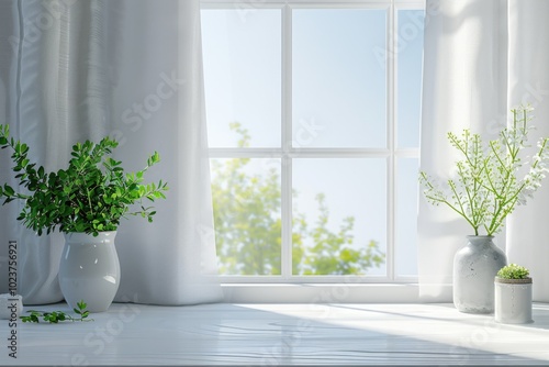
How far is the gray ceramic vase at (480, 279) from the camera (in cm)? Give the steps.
Edges: (479, 235), (479, 314)
Real span ≈ 27.8 cm
Span in the image = 314 − 235 = 79 px
Focal length ≈ 600 px
Distance from the camera = focal length × real span ÷ span in the image = 600 × 27.8 ÷ 79 = 211.1 cm
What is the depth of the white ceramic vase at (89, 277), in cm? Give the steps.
Edges: (90, 234), (90, 312)
Real span ≈ 27.5 cm
Span in the image = 312 − 234 = 78 px
Distance from the camera = focal length × real span ÷ span in the image = 600 × 27.5 ÷ 78 = 211.5 cm
